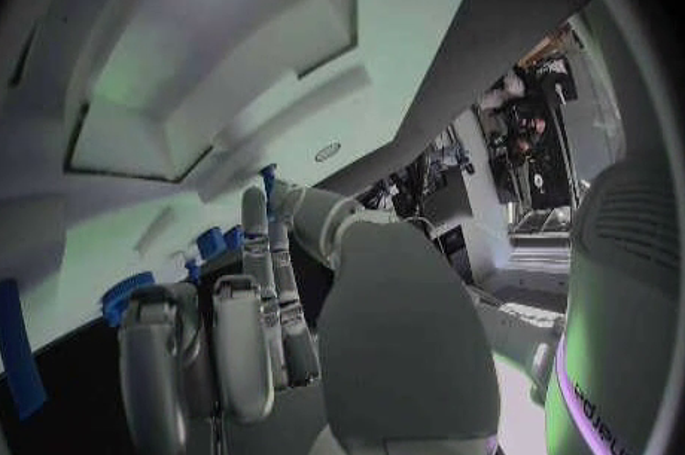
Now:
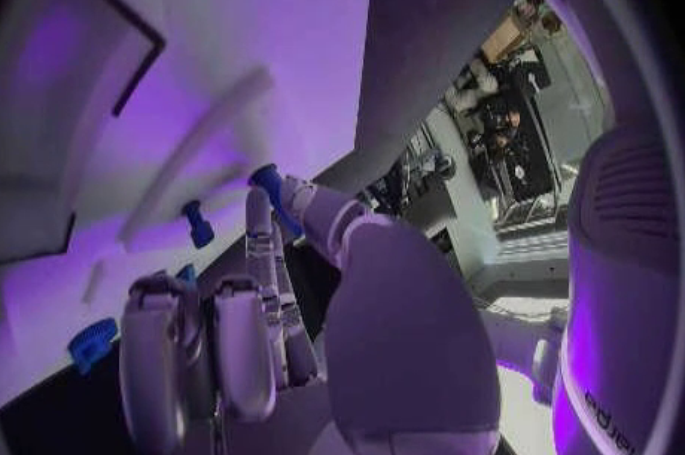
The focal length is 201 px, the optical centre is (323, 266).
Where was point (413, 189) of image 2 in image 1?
[432, 182]
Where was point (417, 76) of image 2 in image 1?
[458, 86]
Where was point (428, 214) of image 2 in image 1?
[444, 209]
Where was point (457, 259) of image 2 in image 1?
[469, 258]
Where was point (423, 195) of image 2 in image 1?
[441, 189]
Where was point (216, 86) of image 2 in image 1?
[328, 76]
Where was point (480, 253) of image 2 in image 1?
[492, 255]
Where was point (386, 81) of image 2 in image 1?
[434, 88]
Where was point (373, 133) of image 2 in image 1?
[411, 127]
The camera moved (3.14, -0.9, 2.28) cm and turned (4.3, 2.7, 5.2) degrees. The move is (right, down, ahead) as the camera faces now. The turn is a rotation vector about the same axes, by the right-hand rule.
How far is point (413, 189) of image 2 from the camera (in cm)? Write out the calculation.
Match in image 1: (432, 182)
Lens distortion: too large to triangulate
Depth by eye ~ 138.7 cm
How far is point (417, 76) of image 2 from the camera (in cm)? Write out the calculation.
Match in image 1: (458, 86)
Lens distortion: too large to triangulate
Depth by eye ~ 13.7 cm
